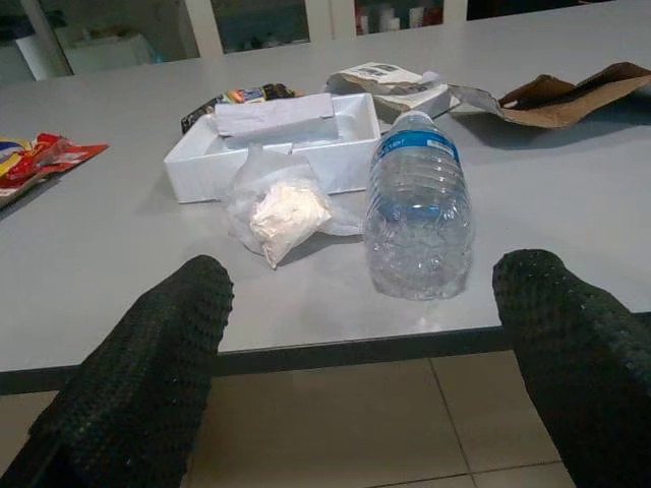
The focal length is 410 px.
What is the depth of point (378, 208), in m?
0.188
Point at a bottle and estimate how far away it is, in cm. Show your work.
Location: (419, 234)
Opposite edges: (368, 205), (470, 205)
Size in the image = 470 - 368 = 102 px
Physical size ≈ 4.8 cm
Distance = focal length · physical size / size in the image = 410 · 4.8 / 102 = 19.3 cm
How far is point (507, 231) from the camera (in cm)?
23.1
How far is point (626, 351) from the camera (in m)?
0.060
